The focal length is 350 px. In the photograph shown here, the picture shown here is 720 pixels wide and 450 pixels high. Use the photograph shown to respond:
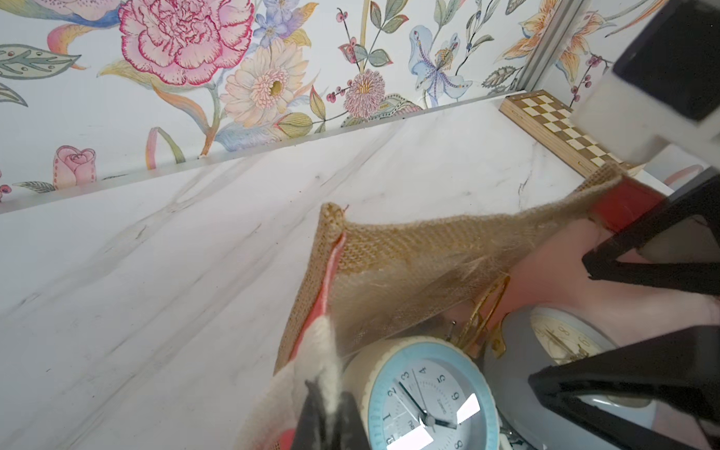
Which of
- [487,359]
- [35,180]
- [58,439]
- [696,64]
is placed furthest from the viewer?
[35,180]

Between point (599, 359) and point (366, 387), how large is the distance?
102 millimetres

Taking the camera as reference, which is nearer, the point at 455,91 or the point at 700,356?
the point at 700,356

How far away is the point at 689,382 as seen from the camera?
113 mm

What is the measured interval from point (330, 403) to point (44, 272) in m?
0.393

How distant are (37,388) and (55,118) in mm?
271

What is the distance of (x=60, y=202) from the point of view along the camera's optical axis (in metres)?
0.383

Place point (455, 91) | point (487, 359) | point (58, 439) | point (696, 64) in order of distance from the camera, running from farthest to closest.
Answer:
1. point (455, 91)
2. point (58, 439)
3. point (487, 359)
4. point (696, 64)

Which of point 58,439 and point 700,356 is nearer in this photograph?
point 700,356

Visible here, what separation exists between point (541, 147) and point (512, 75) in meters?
0.261

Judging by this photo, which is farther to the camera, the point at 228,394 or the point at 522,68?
the point at 522,68

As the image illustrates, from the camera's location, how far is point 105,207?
0.390 metres

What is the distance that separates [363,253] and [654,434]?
132mm

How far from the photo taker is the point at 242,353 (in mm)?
324

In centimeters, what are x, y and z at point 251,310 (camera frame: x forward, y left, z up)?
(35.1, 11.2, -8.2)

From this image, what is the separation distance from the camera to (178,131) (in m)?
0.460

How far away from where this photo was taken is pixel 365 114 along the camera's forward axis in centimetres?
65.1

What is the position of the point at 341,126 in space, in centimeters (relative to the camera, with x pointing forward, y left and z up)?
(63.3, 3.6, 16.8)

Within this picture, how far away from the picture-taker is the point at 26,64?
1.061ft

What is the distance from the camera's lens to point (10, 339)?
11.24 inches

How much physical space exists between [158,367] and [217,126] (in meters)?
0.317

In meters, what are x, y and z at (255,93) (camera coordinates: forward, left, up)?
(0.493, 0.153, 0.180)

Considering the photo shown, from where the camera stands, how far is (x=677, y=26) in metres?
0.112
